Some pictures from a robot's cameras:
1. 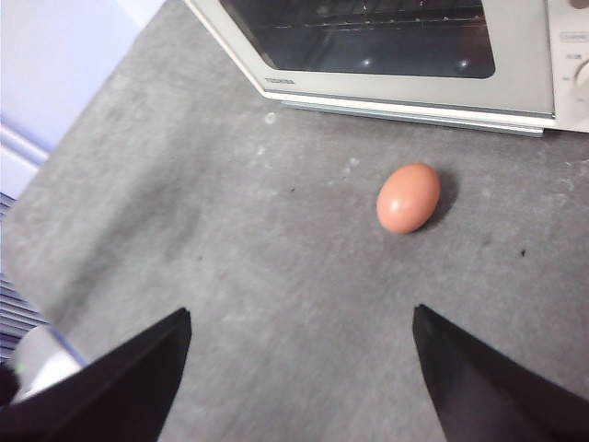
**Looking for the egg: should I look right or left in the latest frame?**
Right

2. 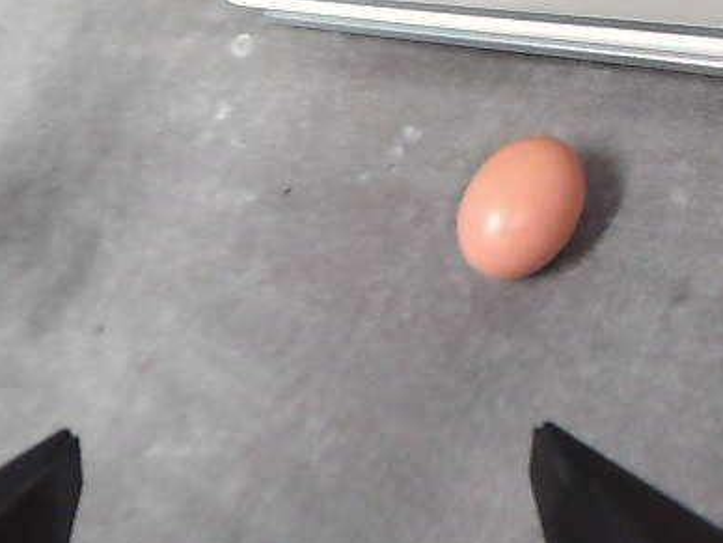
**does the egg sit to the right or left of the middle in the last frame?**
Right

